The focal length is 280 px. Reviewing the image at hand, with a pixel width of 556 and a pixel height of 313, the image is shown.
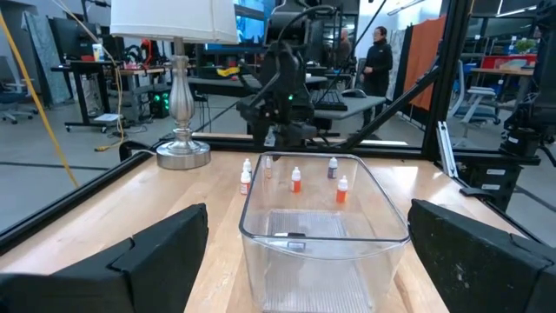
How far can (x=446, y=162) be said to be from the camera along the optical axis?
653 mm

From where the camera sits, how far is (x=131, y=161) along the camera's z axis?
2.115 feet

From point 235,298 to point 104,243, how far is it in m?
0.21

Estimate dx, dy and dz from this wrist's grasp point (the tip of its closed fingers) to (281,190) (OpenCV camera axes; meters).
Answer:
(-0.008, 0.035, 0.373)

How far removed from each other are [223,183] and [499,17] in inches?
213.58

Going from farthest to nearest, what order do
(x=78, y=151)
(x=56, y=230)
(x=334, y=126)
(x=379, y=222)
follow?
(x=78, y=151)
(x=334, y=126)
(x=56, y=230)
(x=379, y=222)

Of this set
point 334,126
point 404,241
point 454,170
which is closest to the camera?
point 404,241

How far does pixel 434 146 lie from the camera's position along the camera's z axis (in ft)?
2.33

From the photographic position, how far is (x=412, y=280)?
328 millimetres

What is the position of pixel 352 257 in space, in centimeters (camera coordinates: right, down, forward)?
(6.2, 8.5, 24.2)

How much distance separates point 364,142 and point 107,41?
4120 mm

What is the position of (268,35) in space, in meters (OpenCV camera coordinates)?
(-0.020, -0.219, 0.495)

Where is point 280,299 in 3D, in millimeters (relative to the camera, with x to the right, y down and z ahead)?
(0, 137, 274)

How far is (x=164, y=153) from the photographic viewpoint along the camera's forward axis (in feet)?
2.11

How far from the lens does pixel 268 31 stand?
0.49 metres

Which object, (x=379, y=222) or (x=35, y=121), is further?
(x=35, y=121)

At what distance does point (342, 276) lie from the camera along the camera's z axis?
10.07 inches

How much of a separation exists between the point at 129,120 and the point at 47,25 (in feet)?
6.69

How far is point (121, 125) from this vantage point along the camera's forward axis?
12.079 ft

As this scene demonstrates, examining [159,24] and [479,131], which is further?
[479,131]

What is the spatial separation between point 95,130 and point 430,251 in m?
4.62

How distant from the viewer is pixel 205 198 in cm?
51.0

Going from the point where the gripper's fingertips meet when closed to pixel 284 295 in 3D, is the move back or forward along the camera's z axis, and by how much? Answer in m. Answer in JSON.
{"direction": "forward", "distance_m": 0.161}

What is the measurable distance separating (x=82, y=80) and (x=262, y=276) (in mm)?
4781

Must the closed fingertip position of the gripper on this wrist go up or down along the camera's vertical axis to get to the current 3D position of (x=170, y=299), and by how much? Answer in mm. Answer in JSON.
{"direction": "down", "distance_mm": 20}

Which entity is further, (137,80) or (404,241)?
(137,80)

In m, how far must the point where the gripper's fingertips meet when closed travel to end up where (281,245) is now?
0.15
